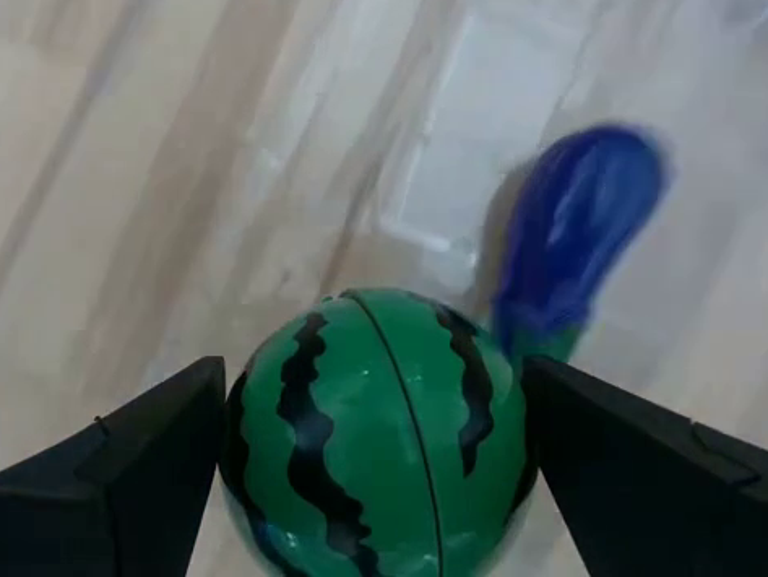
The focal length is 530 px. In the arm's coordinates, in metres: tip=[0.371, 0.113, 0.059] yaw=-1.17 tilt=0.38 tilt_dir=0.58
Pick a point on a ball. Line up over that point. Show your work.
Ball: at (271, 407)
Going straight down, the gripper lands at: (367, 375)
Offset right in the image ≈ -0.015 m
Offset up in the image ≈ 0.000 m
Image right, in the arm's axes = (cos(yaw), sin(yaw)) = (cos(-1.17), sin(-1.17)) = (0.390, -0.921)
Image up, in the arm's axes = (-sin(yaw), cos(yaw)) = (0.921, 0.390)
Move = offset right × image right + offset up × image up = -0.015 × (0.390, -0.921) + 0.000 × (0.921, 0.390) = (-0.006, 0.014) m
Goal = tip + move = (0.371, 0.113) + (-0.006, 0.014) = (0.365, 0.127) m
Length of the move = √((-0.006)² + 0.014²) = 0.015 m
Lined up to begin with (within 0.02 m)? 0.015 < 0.02, so yes
